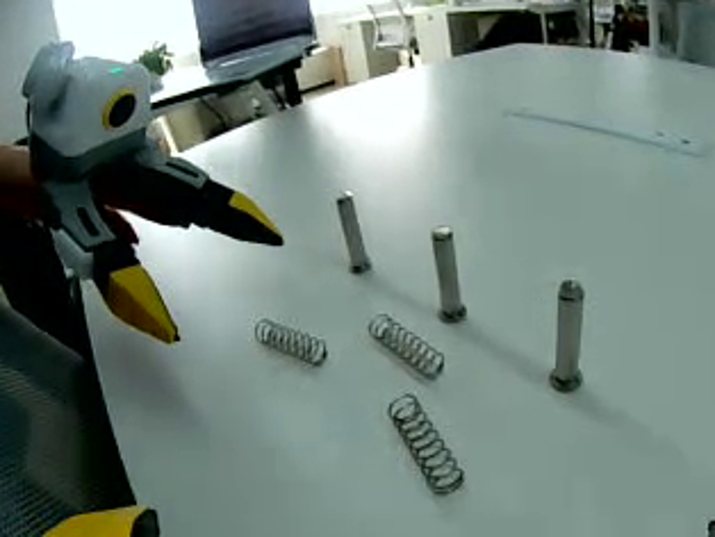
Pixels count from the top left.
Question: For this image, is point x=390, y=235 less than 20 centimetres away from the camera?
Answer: no

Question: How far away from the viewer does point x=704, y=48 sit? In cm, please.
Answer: 83.1 centimetres

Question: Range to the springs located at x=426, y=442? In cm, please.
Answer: 20.2 centimetres

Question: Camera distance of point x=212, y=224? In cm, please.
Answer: 32.5 centimetres

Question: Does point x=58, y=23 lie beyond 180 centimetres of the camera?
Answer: yes

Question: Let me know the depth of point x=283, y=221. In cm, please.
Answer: 45.0 centimetres

